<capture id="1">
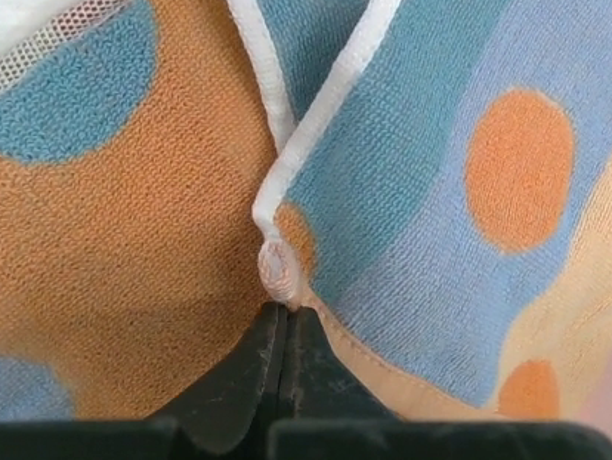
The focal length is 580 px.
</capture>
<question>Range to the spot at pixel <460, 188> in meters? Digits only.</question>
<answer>0.153</answer>
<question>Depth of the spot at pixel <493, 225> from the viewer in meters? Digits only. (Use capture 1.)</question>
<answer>0.161</answer>
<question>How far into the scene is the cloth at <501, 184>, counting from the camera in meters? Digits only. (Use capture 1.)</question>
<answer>0.160</answer>
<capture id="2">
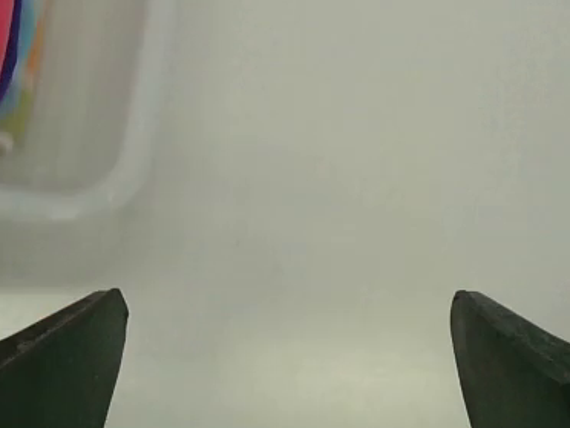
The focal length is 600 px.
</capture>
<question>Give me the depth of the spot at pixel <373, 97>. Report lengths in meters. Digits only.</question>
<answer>0.436</answer>
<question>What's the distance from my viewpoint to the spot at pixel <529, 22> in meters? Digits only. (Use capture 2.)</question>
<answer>0.515</answer>
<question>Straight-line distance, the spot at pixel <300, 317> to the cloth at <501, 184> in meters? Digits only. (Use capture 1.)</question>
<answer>0.071</answer>
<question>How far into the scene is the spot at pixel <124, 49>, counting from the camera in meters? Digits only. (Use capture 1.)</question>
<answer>0.128</answer>
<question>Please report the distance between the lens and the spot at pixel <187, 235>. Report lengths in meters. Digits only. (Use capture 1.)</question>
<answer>0.143</answer>
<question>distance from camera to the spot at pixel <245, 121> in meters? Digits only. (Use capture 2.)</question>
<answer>0.397</answer>
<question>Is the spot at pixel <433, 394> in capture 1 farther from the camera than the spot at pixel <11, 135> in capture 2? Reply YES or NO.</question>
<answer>NO</answer>
